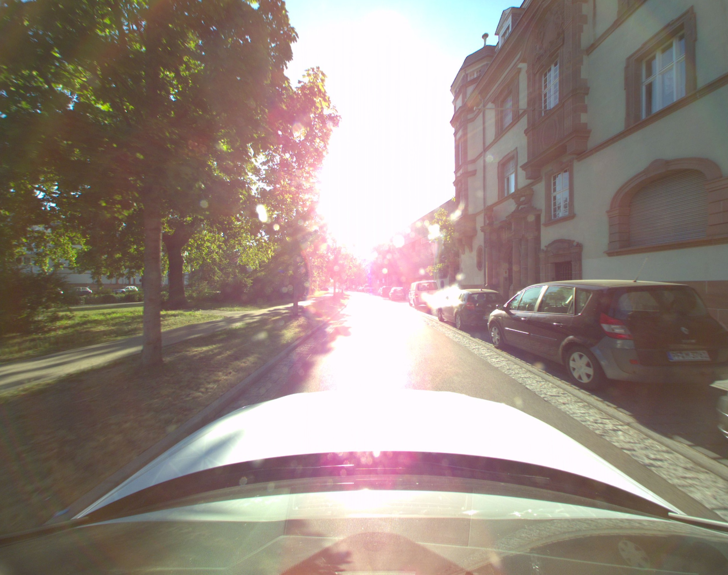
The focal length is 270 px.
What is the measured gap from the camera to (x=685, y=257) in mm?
7965

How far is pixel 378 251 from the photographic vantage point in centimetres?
7083

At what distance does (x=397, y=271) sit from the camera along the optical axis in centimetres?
6934

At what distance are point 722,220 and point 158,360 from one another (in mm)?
13178

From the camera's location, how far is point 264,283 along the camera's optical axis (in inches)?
871

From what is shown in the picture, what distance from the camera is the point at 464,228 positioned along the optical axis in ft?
69.0

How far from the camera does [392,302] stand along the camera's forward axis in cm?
2731

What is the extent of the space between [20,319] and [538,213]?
1938cm

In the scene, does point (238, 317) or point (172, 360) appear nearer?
point (172, 360)

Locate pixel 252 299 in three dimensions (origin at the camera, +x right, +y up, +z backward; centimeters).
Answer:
(-887, -101, -2061)

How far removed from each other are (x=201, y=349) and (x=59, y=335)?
14.9ft

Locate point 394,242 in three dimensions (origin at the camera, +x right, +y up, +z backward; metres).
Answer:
(7.21, 12.20, -77.34)

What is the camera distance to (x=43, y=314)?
6840 millimetres

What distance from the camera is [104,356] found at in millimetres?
5249

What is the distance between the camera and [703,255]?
24.8 feet

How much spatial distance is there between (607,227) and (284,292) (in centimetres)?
2473

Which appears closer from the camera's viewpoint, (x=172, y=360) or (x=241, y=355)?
(x=172, y=360)

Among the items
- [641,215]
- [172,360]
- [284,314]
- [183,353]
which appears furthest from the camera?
[284,314]

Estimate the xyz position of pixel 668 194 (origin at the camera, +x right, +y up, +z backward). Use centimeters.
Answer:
(953, 288, -868)

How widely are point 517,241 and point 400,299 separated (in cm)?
1933

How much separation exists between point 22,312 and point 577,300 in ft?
39.7

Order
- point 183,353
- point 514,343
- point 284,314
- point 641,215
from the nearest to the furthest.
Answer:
point 183,353
point 514,343
point 641,215
point 284,314
